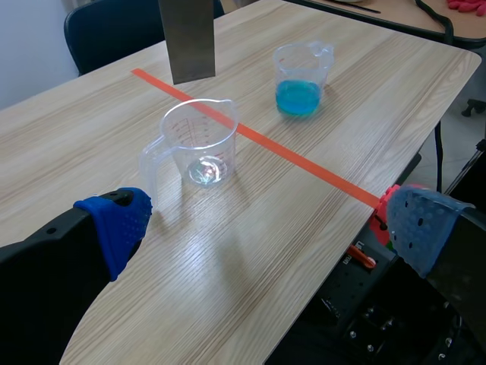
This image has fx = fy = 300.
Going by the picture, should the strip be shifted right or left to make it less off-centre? left
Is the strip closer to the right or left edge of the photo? right
